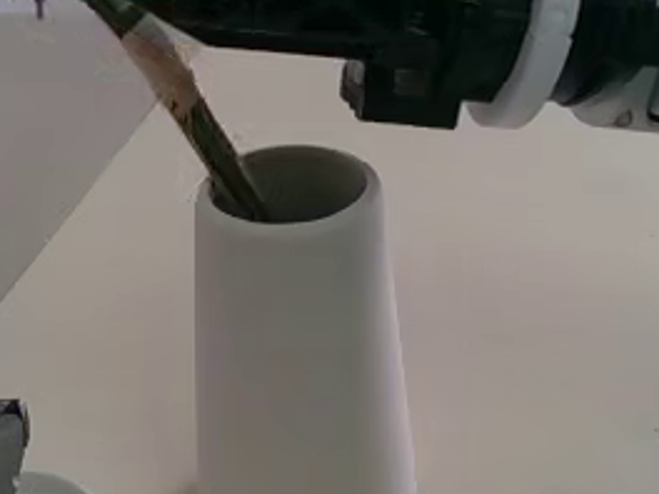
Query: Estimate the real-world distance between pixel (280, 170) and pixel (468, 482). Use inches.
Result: approx 5.7 in
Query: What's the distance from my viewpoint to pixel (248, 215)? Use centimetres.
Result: Roughly 28.4 cm from the viewpoint.
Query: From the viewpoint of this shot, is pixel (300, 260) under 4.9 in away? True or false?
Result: False
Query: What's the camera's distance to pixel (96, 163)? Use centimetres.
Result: The camera is 56.9 cm from pixel (96, 163).
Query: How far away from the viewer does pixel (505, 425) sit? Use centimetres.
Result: It's 38.7 cm away.
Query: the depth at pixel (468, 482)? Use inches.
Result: It's 14.2 in away.
